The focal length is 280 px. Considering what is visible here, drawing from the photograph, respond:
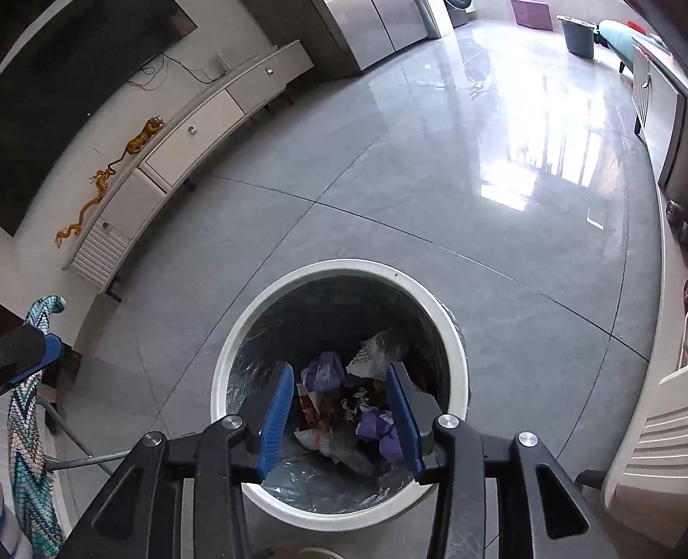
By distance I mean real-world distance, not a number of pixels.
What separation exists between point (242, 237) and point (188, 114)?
2.862 feet

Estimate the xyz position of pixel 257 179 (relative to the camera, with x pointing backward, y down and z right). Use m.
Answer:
(-1.056, -0.418, -0.355)

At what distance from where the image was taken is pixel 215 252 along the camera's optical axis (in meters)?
0.898

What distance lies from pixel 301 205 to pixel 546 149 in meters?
0.769

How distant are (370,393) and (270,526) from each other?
0.404 metres

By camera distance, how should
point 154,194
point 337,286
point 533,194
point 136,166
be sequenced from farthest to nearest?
point 154,194 → point 136,166 → point 533,194 → point 337,286

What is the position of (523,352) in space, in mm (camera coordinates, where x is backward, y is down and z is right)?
(-386, 119, 307)

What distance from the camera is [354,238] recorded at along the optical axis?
0.665m

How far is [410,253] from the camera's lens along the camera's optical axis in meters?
0.579

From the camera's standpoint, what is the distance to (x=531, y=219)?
1.640 ft

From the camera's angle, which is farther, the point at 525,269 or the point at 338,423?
the point at 525,269

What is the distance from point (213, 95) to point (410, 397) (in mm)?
1606

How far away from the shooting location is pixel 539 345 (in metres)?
0.379

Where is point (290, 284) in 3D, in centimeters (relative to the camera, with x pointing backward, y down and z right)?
(-29.1, 0.5, -5.7)

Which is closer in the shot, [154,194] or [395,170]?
[395,170]

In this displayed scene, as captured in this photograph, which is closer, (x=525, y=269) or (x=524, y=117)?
(x=525, y=269)

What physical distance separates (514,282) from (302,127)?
45.39 inches

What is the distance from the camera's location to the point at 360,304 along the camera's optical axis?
1.000ft

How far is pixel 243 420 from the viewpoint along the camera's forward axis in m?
0.076

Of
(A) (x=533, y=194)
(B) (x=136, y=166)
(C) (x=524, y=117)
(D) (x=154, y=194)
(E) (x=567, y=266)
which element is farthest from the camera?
(D) (x=154, y=194)

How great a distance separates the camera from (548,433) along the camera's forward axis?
29.9 centimetres

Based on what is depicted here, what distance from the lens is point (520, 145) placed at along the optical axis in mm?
617

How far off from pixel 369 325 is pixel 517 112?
948mm
